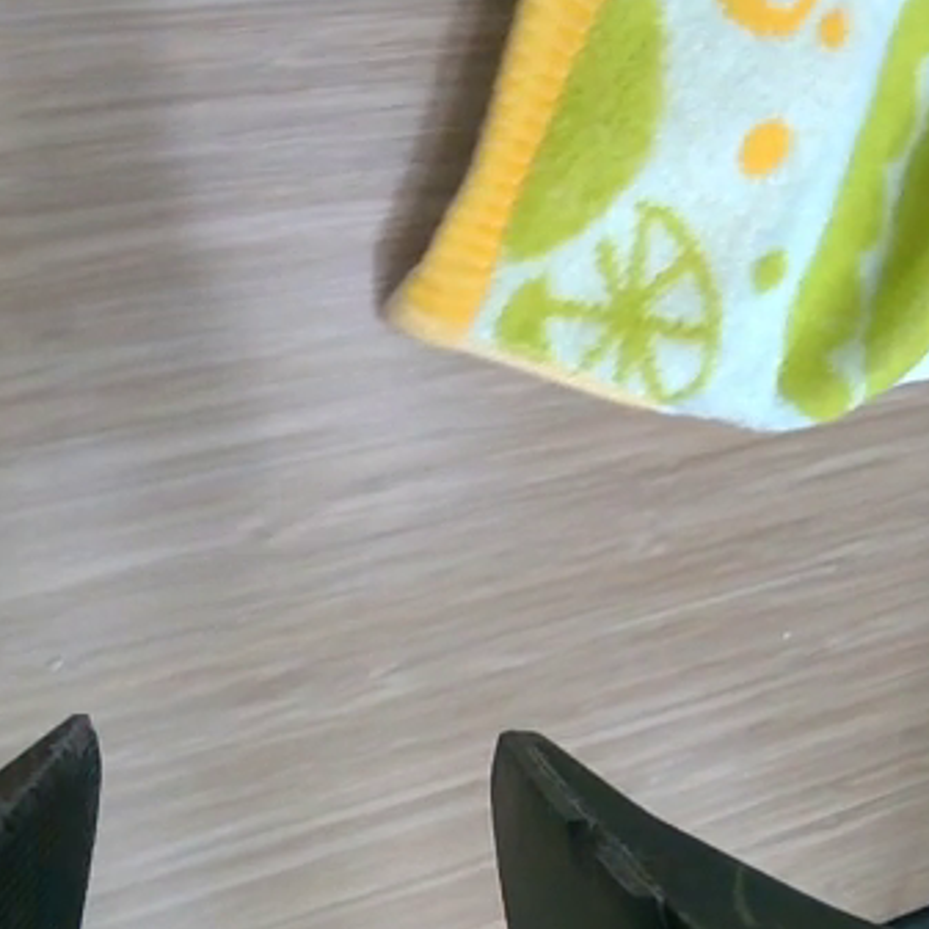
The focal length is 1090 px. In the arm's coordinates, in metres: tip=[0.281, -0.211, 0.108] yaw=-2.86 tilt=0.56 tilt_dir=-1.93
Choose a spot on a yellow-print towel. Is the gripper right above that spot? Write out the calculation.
Yellow-print towel: pixel (787, 177)
Spot straight below the gripper: (152, 520)
Offset right in the image ~ 0.135 m
Offset up in the image ~ 0.067 m
Image right, in the arm's axes = (cos(yaw), sin(yaw)) = (cos(-2.86), sin(-2.86)) = (-0.961, -0.278)
Image up, in the arm's axes = (-sin(yaw), cos(yaw)) = (0.278, -0.961)
Move = offset right * image right + offset up * image up = 0.135 * (-0.961, -0.278) + 0.067 * (0.278, -0.961) = (-0.111, -0.102) m
Target = tip + move = (0.281, -0.211) + (-0.111, -0.102) = (0.170, -0.313) m
Length of the move = sqrt((-0.111)**2 + (-0.102)**2) = 0.151 m
Lined up (within 0.02 m)? 0.151 >= 0.02, so no
